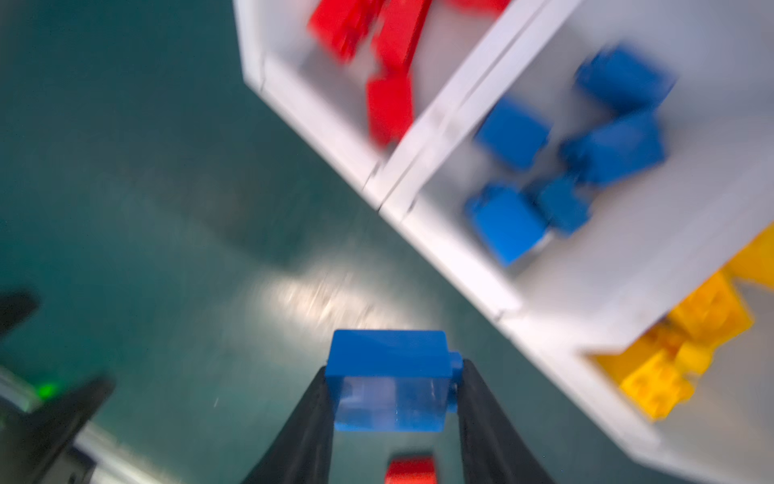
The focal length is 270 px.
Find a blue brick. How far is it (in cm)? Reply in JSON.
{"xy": [509, 224], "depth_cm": 17.3}
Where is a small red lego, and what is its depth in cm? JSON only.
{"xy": [409, 469], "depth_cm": 23.1}
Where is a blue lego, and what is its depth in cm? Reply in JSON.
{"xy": [512, 133], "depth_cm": 18.1}
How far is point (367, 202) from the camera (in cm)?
21.5
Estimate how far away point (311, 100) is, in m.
0.164
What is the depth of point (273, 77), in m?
0.169
